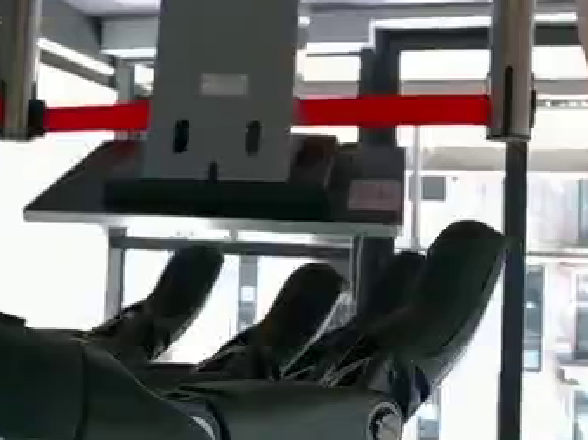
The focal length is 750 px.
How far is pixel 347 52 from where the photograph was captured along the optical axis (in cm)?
334.2

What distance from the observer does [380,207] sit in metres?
0.995

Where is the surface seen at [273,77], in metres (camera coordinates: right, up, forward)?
(-0.028, 0.196, 1.020)

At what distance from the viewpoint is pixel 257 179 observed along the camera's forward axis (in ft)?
3.283

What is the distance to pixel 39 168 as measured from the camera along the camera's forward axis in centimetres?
319.7

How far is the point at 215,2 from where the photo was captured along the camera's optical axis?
1.042 meters

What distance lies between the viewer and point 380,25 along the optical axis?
3277mm

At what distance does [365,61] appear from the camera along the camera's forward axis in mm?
3359

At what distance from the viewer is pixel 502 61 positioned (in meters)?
1.060

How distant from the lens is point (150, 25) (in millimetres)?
3546
